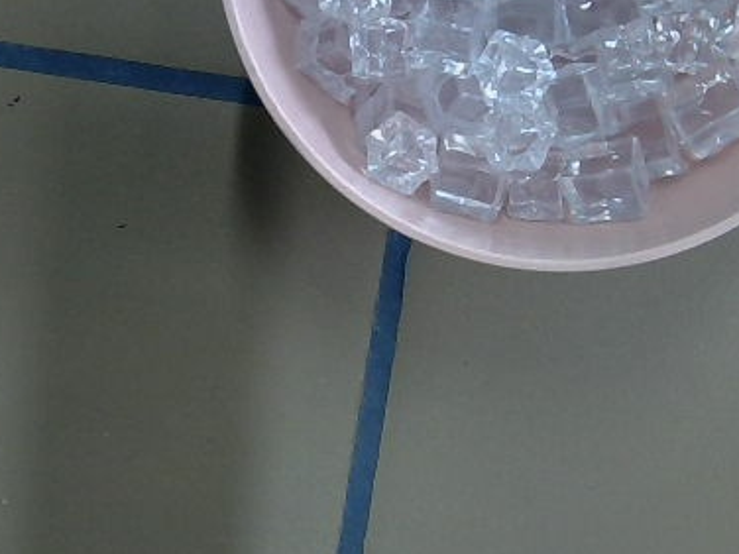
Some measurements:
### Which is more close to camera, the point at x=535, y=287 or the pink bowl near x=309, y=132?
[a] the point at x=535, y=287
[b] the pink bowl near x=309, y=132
b

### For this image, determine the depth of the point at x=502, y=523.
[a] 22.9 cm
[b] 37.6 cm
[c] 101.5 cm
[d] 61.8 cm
b

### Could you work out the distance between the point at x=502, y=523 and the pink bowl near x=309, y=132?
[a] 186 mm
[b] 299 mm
a

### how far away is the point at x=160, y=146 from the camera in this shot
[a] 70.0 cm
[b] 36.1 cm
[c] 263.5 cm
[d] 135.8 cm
b

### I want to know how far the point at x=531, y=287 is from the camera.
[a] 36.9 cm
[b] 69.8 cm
a

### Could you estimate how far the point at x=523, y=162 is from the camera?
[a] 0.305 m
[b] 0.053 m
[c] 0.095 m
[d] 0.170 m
a

